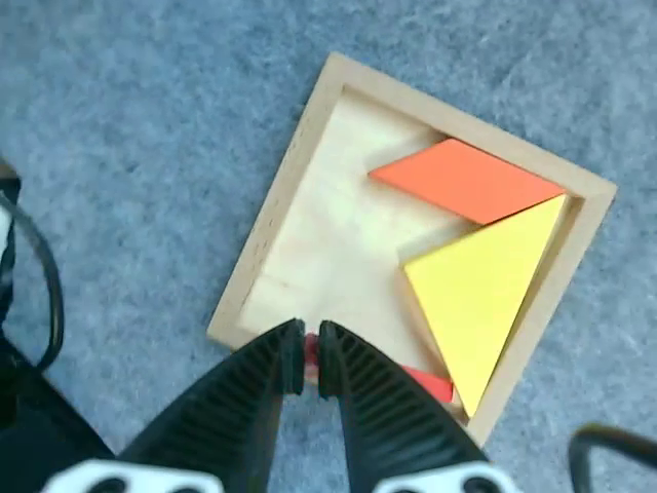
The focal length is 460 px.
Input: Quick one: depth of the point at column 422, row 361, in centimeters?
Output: 19.8 centimeters.
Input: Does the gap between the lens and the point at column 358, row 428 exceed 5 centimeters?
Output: Yes.
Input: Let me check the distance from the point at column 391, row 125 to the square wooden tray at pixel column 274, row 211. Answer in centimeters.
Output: 5.8 centimeters.
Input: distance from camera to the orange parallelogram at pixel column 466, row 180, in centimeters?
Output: 18.7 centimeters.
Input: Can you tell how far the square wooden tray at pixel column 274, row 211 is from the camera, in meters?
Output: 0.189 meters.
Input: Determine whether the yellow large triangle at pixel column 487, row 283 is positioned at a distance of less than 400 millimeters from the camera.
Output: Yes.
